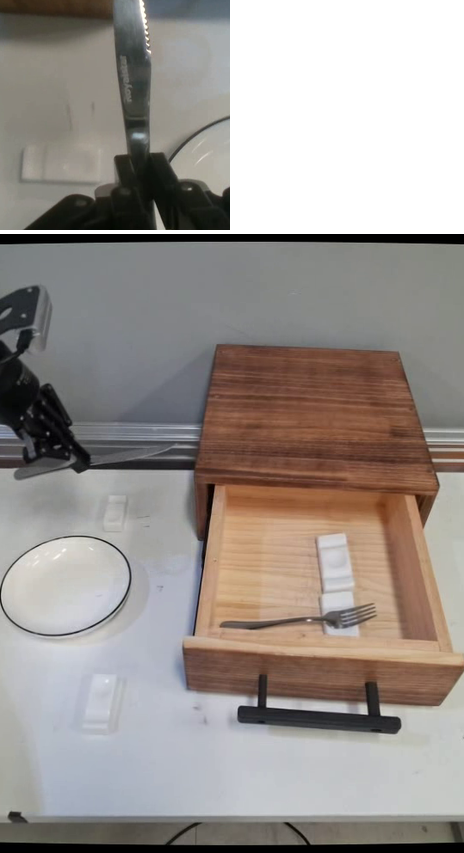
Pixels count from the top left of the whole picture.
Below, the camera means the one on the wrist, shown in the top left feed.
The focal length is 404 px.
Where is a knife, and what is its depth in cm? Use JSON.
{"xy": [130, 76], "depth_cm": 17.1}
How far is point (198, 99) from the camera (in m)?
0.364
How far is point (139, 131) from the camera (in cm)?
17.7
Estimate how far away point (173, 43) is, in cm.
37.5
